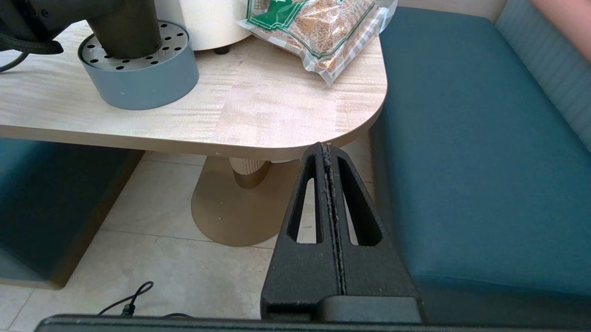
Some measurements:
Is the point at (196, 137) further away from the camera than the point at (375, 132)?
No.
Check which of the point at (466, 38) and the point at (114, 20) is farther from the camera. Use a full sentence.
Between the point at (466, 38) and the point at (114, 20), the object deeper in the scene is the point at (466, 38).
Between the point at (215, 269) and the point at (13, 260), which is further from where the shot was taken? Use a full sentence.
Ranking the point at (13, 260) and the point at (215, 269) by depth, the farther comes out as the point at (215, 269).
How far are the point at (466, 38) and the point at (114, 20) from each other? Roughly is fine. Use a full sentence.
Measured in 3D, the distance from the point at (466, 38) to the point at (114, 20) is 45 inches.
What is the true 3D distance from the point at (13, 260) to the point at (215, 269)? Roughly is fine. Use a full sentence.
As the crow flies, the point at (13, 260) to the point at (215, 269) is 19 inches.
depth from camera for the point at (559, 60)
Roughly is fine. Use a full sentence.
The distance from the camera to the point at (559, 60) comes out to 33 inches.
